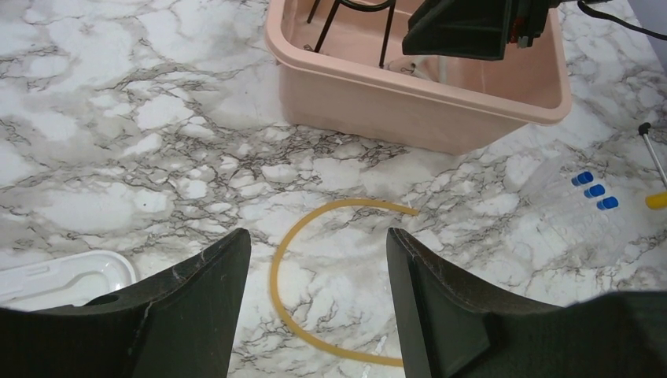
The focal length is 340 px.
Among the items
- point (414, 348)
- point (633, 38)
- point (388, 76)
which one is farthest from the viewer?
point (633, 38)

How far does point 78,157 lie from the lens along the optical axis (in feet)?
1.120

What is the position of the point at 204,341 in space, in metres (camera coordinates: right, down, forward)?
(-0.036, 0.041, 0.093)

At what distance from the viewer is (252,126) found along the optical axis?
1.297ft

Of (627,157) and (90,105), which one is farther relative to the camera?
(627,157)

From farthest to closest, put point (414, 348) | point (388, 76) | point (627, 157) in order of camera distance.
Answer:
point (627, 157)
point (388, 76)
point (414, 348)

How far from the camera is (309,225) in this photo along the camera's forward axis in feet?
1.232

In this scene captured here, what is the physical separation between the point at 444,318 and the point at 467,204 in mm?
383

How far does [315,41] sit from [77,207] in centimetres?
33.4

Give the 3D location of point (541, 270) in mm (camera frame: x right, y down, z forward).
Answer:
(259, 98, 427)

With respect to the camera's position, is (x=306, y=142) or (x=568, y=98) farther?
(x=306, y=142)

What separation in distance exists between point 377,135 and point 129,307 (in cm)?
36.5

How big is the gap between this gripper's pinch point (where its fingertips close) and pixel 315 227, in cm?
22.9

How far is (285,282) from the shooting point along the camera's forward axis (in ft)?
1.153

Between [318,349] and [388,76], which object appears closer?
[388,76]

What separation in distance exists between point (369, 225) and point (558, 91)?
231 mm

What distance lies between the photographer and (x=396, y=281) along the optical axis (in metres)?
0.126

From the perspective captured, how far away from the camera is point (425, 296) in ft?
0.294

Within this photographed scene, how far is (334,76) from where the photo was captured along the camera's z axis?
277mm

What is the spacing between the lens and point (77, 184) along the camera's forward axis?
0.334 meters

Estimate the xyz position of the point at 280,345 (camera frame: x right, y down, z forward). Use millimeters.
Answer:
(-55, 149, 333)

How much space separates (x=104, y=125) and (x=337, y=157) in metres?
0.254

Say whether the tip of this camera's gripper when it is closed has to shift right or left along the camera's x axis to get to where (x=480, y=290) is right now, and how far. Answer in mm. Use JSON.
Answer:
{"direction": "right", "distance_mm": 41}

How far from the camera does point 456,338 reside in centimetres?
6.8

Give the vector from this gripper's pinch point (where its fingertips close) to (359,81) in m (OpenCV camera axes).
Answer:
(0.026, -0.111, 0.131)

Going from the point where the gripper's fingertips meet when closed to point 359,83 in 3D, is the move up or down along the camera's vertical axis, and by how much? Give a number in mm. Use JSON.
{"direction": "up", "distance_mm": 114}

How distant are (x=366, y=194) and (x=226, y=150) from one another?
0.166m
